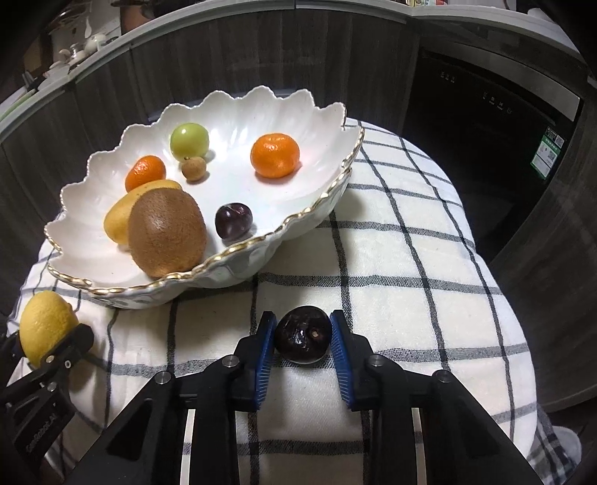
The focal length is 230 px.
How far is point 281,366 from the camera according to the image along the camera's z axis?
119mm

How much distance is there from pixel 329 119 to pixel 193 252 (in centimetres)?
16.5

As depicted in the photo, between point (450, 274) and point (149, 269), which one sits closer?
point (149, 269)

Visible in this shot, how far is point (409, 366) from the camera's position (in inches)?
4.55

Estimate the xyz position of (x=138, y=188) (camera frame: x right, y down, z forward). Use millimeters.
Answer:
(-139, -58, 153)

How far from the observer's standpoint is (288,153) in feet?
0.609

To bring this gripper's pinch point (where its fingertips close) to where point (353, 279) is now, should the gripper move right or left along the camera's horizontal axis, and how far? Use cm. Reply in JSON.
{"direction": "right", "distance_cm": 3.4}

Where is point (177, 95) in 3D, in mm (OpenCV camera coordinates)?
(-453, -590, 594)

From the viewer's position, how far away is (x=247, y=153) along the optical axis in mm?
237

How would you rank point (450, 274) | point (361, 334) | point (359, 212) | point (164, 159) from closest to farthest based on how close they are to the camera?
point (361, 334), point (450, 274), point (359, 212), point (164, 159)

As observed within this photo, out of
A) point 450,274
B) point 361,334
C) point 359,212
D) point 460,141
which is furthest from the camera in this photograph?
point 460,141

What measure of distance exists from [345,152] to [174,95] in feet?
2.771

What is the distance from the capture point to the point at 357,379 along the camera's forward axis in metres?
0.066

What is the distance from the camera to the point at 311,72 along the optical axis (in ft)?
1.902

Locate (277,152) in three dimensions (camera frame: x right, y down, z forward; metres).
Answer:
(-0.021, -0.090, 0.183)

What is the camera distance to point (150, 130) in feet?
0.705

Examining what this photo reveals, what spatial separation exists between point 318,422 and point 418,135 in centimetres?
80.2

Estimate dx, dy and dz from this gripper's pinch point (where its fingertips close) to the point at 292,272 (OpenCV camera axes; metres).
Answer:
(-0.008, -0.026, 0.028)

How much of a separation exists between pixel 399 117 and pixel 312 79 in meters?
0.353

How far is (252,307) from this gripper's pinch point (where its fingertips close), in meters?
0.034

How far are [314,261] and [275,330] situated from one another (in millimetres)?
64

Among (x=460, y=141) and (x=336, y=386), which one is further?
(x=460, y=141)

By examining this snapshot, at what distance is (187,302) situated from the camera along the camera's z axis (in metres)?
0.143

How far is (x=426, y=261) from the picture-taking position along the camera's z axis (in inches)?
6.33

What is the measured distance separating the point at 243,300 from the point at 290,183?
112 mm

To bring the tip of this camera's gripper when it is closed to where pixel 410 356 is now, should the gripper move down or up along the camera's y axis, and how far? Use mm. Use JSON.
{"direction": "down", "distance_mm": 24}

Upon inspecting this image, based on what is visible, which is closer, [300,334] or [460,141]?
[300,334]
